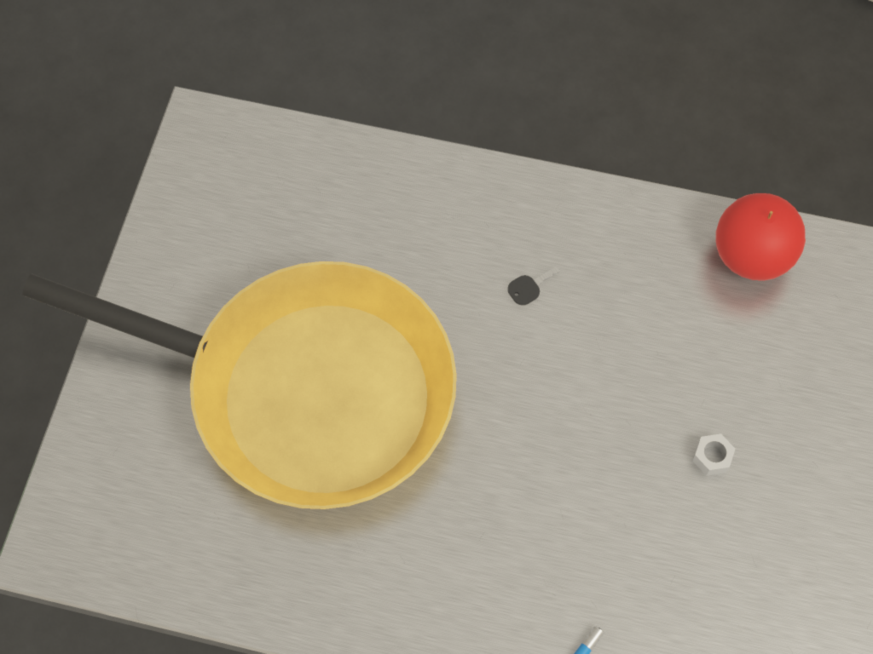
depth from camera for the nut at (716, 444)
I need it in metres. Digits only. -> 1.25
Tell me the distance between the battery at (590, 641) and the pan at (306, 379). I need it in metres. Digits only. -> 0.35
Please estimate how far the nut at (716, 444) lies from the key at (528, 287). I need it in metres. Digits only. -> 0.23
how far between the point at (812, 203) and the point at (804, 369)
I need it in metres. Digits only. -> 0.85
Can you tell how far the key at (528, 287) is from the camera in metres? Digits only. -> 1.32
